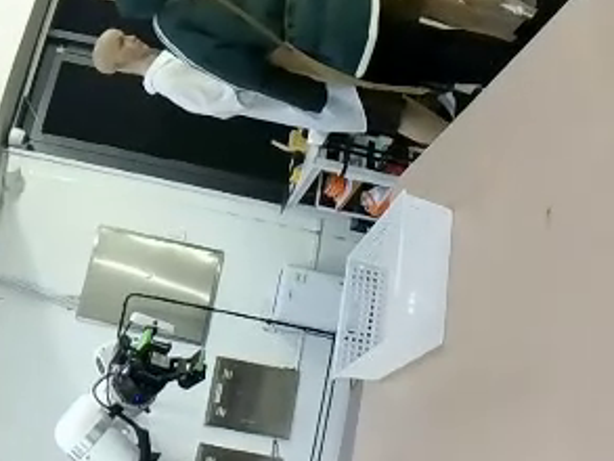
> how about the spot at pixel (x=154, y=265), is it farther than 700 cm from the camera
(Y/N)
N
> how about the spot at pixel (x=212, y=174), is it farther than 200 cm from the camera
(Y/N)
Y
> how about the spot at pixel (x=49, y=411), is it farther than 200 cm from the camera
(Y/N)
Y
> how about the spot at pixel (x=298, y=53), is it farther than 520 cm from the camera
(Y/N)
N
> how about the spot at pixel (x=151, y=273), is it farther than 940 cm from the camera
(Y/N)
N
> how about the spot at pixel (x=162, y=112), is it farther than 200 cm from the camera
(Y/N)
Y
